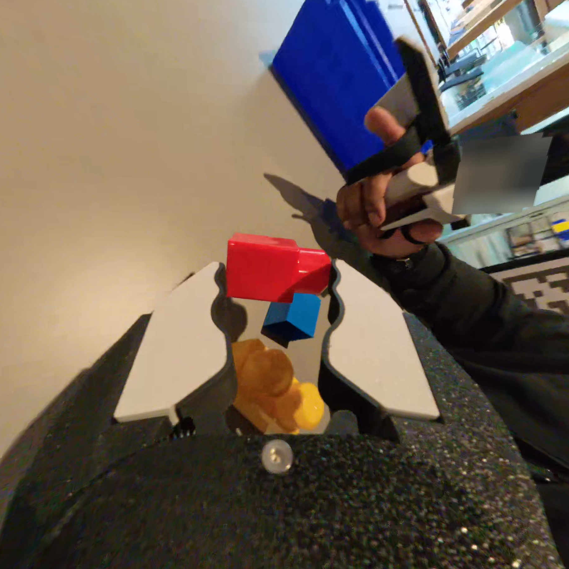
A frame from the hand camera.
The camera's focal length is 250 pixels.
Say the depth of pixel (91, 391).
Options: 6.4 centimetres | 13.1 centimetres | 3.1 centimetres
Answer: 6.4 centimetres
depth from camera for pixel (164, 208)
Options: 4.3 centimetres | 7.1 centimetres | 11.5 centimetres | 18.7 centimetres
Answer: 18.7 centimetres
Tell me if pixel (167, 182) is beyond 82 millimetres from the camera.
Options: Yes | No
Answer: Yes
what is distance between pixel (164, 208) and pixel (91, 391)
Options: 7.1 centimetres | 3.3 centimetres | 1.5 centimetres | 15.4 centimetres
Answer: 15.4 centimetres
